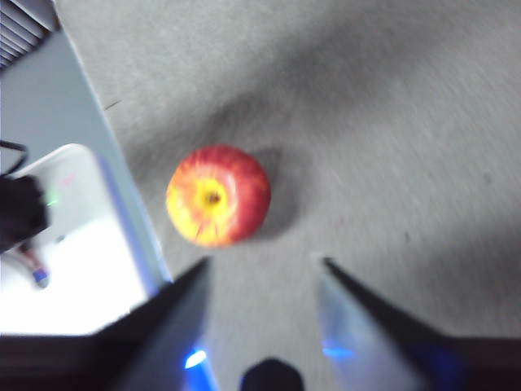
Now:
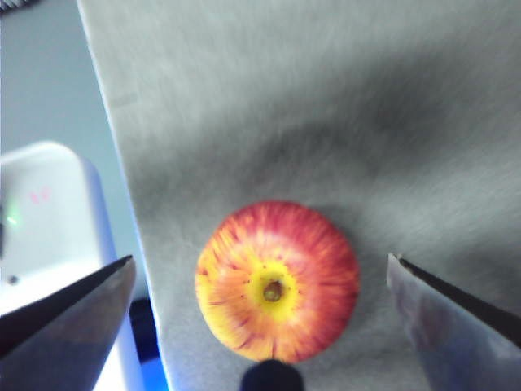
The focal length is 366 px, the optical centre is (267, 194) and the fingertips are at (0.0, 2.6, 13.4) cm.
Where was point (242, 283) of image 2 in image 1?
[192, 195]
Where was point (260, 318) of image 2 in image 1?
[205, 214]
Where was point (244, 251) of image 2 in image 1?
[190, 176]
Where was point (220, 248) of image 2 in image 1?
[177, 177]
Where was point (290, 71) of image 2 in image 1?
[222, 59]
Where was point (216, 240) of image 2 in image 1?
[175, 174]
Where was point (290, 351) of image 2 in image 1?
[226, 231]
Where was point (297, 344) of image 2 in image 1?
[230, 226]
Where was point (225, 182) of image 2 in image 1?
[189, 146]
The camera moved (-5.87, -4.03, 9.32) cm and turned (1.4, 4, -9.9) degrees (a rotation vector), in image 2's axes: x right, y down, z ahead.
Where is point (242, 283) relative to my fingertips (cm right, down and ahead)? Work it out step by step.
Same point in image 1: (192, 195)
Lens distortion: small
With the camera's turn undone = (192, 195) rotated by (-1.4, -4, 9.9) degrees = (165, 189)
Disparity in y = 189 - 283 = -94 px
Pixels from centre = 189 - 194 = -5 px
Depth = (focal length * move down - pixels from centre * move ahead) / disparity = (366 * (-4.03) - (-5) * 9.32) / (-94) = (-1474.98 - (-46.6)) / (-94) = -1428.38 / (-94) = 15.2 cm
Right of the camera = (x - centre x) * depth / focal length = (242 - 267) * 15.2 / 366 = -1.0 cm
Down from the camera = (y - centre y) * depth / focal length = (283 - 194) * 15.2 / 366 = 3.7 cm
Offset = (right, down, depth) - fingertips = (-1.0, 3.7, 15.2) - (0.0, 2.6, 13.4) = (-1.0, 1.1, 1.8) cm
Is that point where the fingertips would close? maybe
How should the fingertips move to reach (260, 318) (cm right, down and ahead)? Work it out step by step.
Same point in image 1: (205, 214)
Lens distortion: small
With the camera's turn undone = (205, 214) rotated by (-1.4, -4, 9.9) degrees = (175, 210)
Disparity in y = 210 - 318 = -108 px
Pixels from centre = 210 - 194 = 16 px
Depth = (focal length * move down - pixels from centre * move ahead) / disparity = (366 * (-4.03) - 16 * 9.32) / (-108) = (-1474.98 - 149.12) / (-108) = -1624.1 / (-108) = 15.0 cm
Right of the camera = (x - centre x) * depth / focal length = (260 - 267) * 15.0 / 366 = -0.3 cm
Down from the camera = (y - centre y) * depth / focal length = (318 - 194) * 15.0 / 366 = 5.1 cm
Offset = (right, down, depth) - fingertips = (-0.3, 5.1, 15.0) - (0.0, 2.6, 13.4) = (-0.3, 2.5, 1.6) cm
Is that point where the fingertips would close? no
